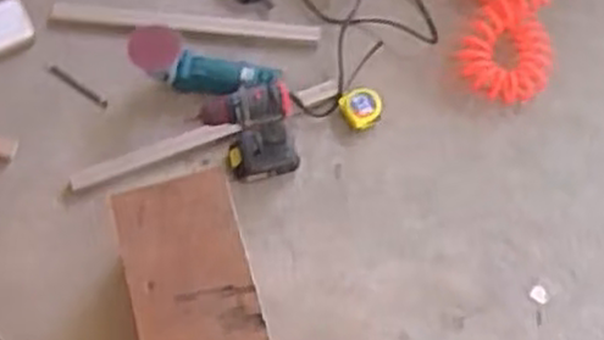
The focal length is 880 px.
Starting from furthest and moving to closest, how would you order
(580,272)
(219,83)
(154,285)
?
1. (219,83)
2. (580,272)
3. (154,285)

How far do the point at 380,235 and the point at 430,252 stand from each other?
9.7cm

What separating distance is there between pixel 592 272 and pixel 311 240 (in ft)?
1.646

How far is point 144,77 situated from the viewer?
176.4 cm

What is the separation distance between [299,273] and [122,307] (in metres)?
0.321

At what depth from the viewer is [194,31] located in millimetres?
1831

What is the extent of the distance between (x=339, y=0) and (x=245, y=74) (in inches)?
11.30

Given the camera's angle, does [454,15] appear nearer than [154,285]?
No

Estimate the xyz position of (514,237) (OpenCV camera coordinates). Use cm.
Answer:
(37.7, 11.9, 156.3)

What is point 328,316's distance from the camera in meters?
1.546

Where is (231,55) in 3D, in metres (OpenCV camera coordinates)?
(-0.146, -0.236, 1.806)

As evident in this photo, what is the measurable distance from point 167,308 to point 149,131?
504 mm

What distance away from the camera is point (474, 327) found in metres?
1.516

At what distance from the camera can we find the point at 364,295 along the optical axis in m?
1.555

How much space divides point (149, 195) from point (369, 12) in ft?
2.215

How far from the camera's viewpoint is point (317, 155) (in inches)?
66.96

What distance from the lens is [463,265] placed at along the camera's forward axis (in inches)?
61.07

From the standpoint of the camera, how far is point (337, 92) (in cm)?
172.9

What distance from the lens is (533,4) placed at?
172.6cm

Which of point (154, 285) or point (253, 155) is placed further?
point (253, 155)

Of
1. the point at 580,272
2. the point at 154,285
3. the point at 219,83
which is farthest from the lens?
the point at 219,83

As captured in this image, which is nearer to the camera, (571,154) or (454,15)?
(571,154)

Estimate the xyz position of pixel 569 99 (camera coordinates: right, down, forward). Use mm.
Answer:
(522, -138, 1718)
